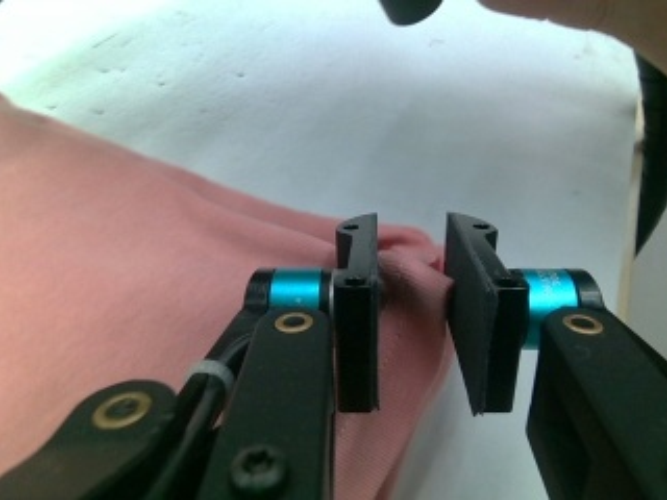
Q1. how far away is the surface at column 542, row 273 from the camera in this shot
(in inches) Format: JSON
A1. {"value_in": 3.3}

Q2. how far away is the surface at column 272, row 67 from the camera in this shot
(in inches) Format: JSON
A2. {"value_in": 8.2}

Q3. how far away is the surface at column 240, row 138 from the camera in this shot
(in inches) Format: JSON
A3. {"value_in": 7.1}

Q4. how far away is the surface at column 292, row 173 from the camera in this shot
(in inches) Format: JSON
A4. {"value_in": 6.7}

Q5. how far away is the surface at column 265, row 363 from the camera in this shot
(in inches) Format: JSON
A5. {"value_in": 2.4}

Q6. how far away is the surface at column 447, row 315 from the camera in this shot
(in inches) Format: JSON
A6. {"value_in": 4.1}

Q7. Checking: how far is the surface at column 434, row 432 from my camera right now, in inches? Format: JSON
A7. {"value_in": 4.5}

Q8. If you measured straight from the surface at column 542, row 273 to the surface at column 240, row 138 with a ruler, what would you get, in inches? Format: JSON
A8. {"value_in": 5.2}

